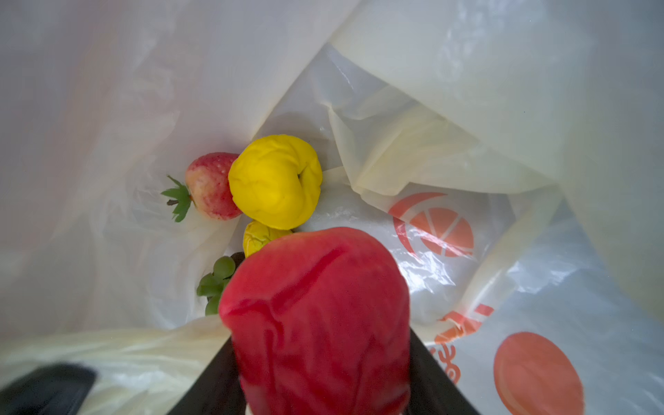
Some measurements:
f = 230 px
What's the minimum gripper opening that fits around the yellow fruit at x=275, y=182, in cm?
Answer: roughly 6.5 centimeters
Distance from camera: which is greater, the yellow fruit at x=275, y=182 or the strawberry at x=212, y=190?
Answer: the strawberry
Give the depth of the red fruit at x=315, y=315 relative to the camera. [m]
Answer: roughly 0.067 meters
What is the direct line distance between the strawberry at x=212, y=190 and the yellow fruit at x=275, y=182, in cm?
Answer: roughly 7.7 centimeters
